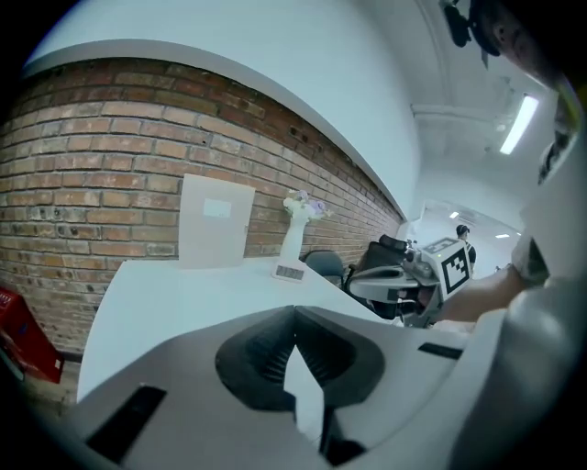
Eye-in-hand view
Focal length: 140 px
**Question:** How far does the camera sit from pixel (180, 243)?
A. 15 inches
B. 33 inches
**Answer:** A

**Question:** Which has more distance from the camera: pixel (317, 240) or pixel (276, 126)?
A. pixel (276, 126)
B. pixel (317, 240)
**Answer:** B

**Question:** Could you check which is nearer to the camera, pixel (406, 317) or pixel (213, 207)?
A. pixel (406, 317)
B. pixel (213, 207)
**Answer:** A

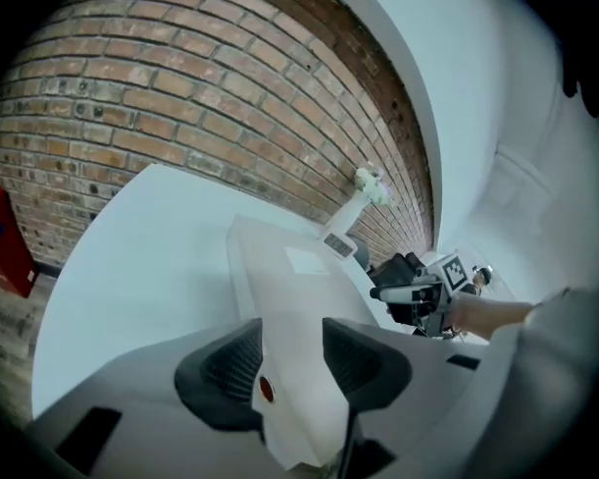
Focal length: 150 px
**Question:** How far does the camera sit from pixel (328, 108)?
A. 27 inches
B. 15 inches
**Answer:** B

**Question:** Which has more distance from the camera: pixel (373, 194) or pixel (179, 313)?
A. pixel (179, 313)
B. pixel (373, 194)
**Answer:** B

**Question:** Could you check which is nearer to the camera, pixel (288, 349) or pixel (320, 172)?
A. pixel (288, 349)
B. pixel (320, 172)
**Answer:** A

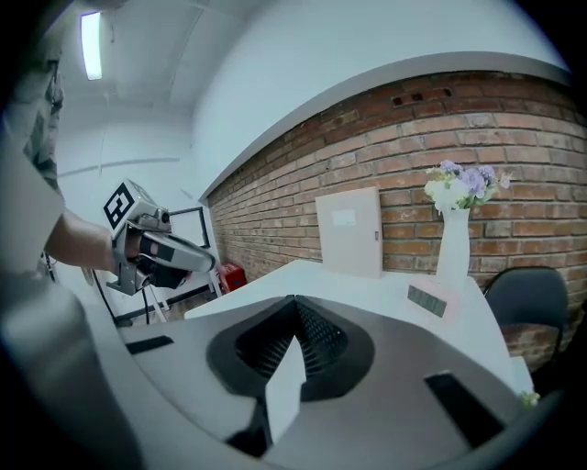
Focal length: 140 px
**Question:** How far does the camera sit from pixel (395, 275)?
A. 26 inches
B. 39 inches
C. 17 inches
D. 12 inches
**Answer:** C

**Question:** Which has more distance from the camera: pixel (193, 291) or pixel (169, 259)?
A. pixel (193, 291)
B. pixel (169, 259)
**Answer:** A

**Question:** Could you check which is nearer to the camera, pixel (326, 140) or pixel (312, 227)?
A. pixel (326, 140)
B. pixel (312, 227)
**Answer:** A

